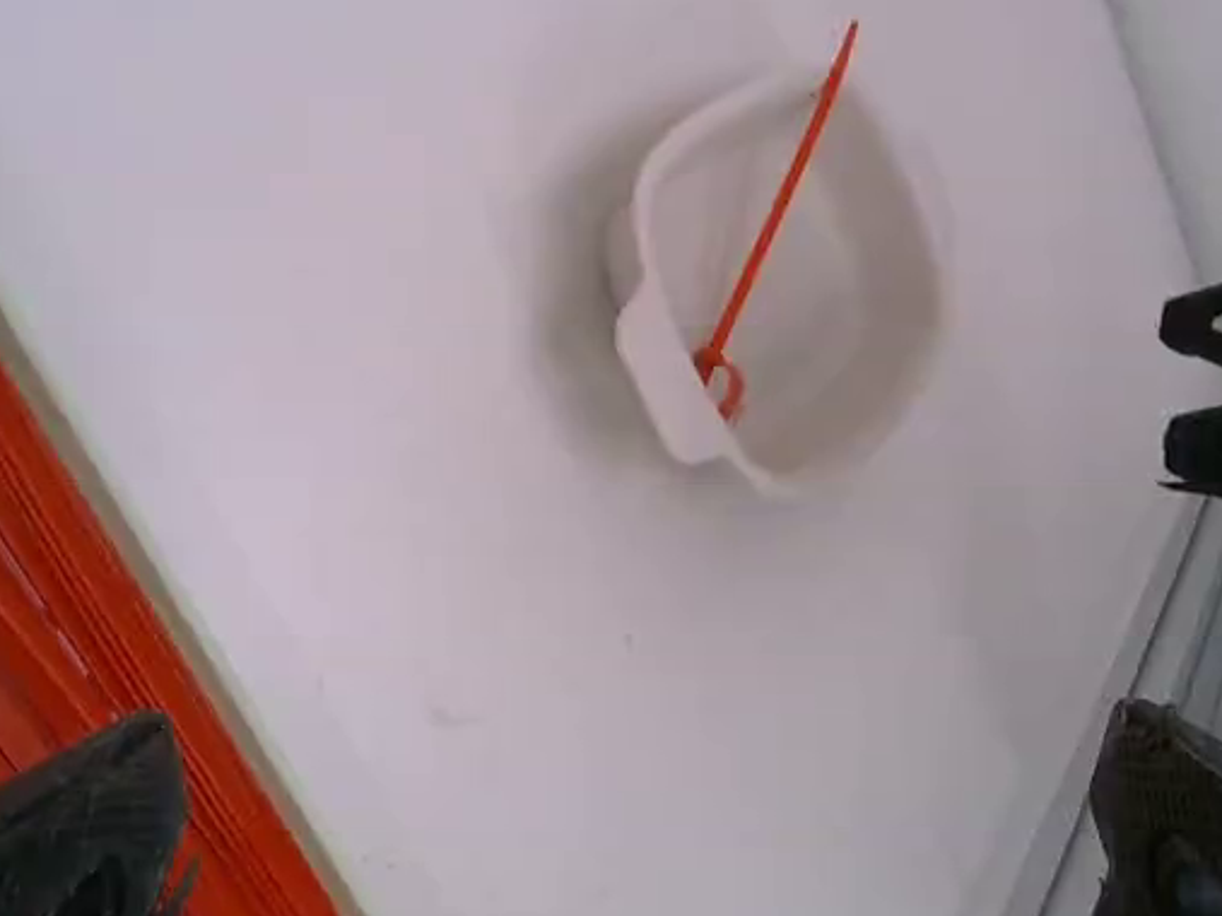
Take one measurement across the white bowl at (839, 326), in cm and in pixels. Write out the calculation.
Actual size ≈ 14.8 cm
Edges: (702, 109), (868, 455)
Size in the image = √((868 - 702)² + (455 - 109)²) = 384 px
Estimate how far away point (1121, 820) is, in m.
0.090
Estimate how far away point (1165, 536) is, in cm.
71.0
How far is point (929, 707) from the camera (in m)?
0.452
